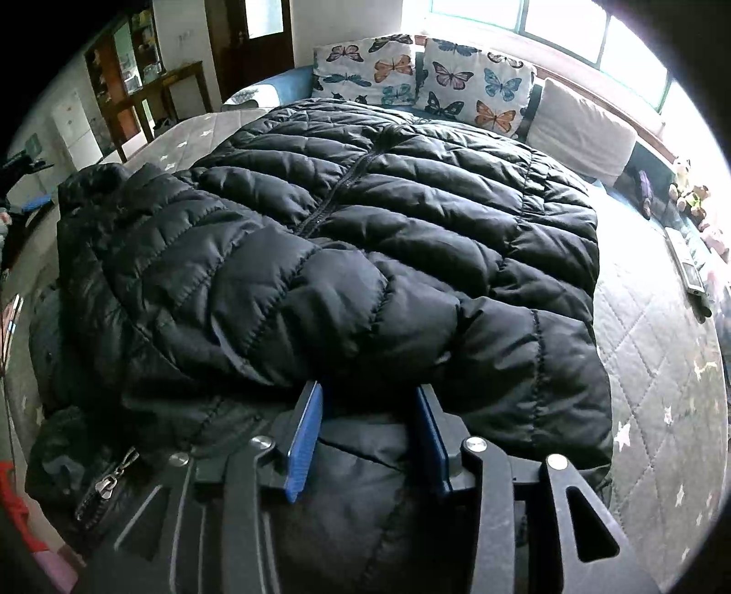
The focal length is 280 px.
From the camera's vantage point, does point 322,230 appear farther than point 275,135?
No

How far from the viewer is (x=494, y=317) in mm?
124

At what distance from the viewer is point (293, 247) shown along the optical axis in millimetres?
142

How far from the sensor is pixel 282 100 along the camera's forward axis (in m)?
1.30

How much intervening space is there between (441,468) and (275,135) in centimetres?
33.8

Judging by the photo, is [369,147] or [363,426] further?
[369,147]

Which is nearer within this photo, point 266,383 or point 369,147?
point 266,383

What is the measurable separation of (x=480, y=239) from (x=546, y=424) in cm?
12.9

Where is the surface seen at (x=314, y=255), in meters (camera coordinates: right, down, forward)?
(-0.028, -0.032, 0.143)

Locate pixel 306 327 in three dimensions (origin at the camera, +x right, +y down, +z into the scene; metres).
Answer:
(-0.027, 0.005, 0.122)

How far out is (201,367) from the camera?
0.378ft

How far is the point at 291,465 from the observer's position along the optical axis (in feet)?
0.22

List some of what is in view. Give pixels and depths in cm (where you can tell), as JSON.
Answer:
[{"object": "quilted bed", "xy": [663, 366]}, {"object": "black puffer jacket", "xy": [366, 238], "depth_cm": 18.1}]

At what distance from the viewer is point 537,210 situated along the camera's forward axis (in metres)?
0.19

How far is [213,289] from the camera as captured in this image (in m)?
0.13

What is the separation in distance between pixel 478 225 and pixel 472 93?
164.8 cm

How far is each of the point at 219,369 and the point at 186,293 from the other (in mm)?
47

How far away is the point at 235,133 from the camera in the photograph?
0.28 meters
